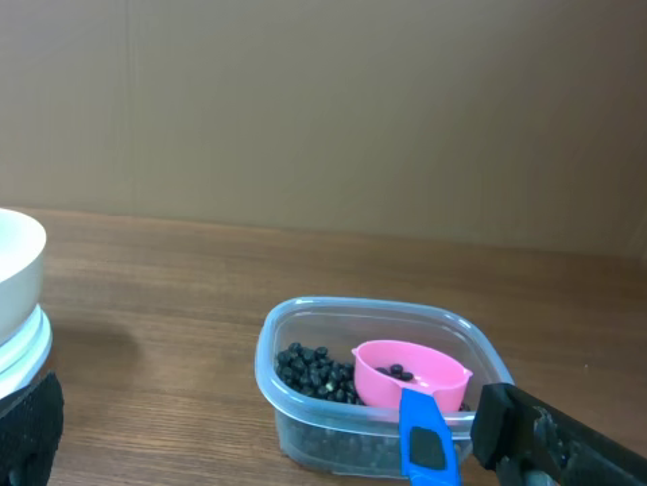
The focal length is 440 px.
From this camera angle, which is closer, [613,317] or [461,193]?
[613,317]

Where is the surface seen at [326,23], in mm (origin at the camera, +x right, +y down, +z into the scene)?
(3, -263, 526)

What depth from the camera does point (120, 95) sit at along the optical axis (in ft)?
1.78

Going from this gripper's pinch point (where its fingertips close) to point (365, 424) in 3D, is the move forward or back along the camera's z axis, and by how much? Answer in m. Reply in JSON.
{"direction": "forward", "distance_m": 0.147}

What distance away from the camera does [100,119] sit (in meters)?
0.55

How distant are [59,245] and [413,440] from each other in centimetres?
48.1

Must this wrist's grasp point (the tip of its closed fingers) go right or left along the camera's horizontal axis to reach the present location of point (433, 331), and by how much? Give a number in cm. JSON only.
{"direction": "right", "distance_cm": 9.3}

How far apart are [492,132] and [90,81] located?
52.8 cm

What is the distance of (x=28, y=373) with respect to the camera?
302 millimetres

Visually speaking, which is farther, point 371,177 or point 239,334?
point 371,177

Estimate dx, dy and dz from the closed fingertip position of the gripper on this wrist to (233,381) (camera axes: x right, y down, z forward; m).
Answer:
(-0.063, 0.078, 0.255)

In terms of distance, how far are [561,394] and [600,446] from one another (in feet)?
1.22

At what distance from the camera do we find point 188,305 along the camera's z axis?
43.2 centimetres

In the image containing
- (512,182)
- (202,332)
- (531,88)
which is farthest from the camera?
(512,182)

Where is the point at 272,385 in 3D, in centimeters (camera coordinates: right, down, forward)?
(-3.0, 8.3, 25.3)

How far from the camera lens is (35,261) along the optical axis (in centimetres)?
28.7

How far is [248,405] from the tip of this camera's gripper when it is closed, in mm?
255

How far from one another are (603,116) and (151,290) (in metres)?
0.60

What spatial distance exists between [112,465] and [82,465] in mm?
19

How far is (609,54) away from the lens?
1.856 ft

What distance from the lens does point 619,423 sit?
373 millimetres

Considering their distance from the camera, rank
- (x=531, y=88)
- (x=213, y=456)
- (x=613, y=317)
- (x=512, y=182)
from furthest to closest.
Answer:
(x=512, y=182), (x=531, y=88), (x=613, y=317), (x=213, y=456)

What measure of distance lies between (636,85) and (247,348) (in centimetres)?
57.6

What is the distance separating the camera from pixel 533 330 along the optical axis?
478 millimetres

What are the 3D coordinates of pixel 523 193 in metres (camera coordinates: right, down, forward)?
(0.275, -0.068, 0.637)

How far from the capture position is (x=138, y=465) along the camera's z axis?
269 mm

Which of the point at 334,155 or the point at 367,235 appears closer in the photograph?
the point at 334,155
